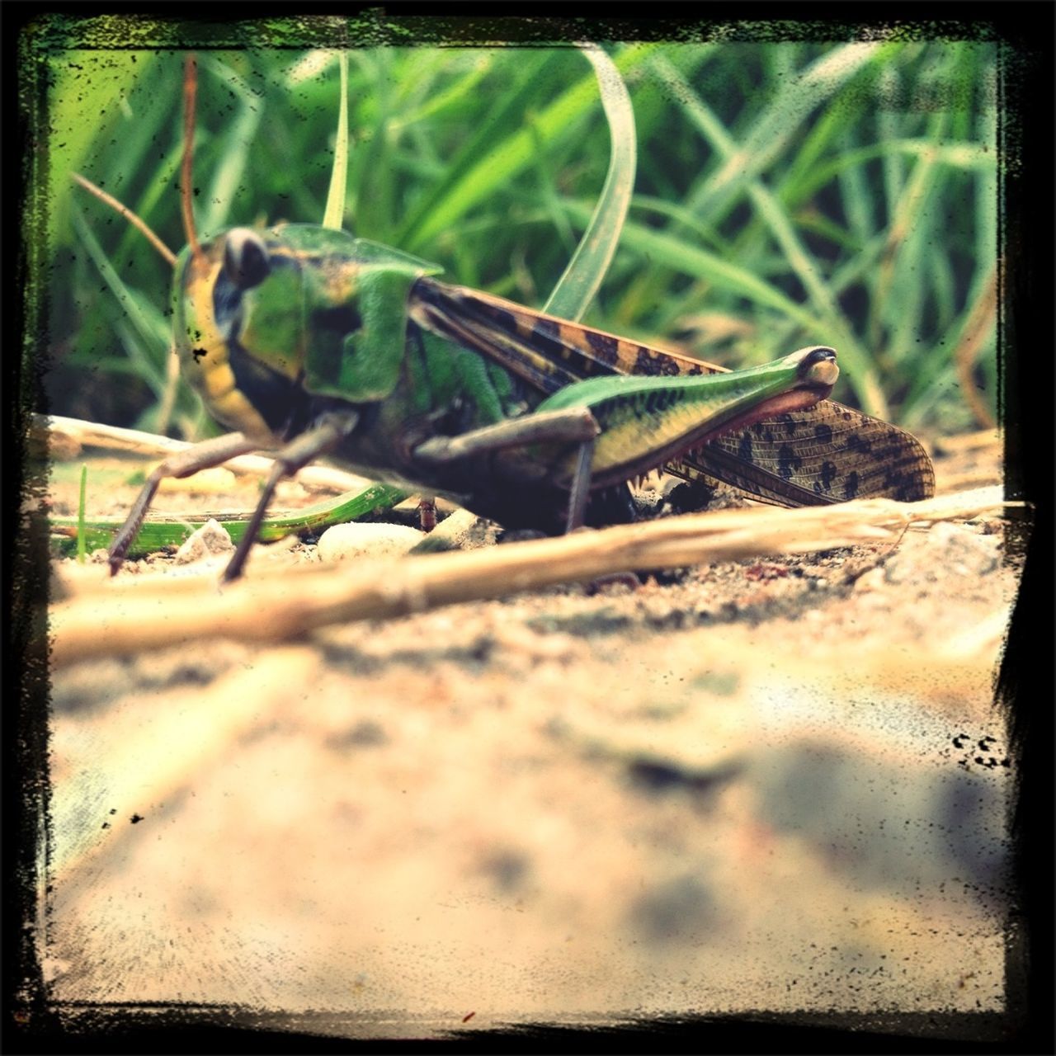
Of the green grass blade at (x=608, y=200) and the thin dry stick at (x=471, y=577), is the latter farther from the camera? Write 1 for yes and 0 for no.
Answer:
0
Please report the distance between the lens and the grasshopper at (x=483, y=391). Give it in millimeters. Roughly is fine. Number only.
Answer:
109
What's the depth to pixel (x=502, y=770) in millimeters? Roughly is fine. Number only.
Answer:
101
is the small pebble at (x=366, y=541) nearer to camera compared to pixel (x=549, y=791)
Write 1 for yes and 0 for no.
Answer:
0
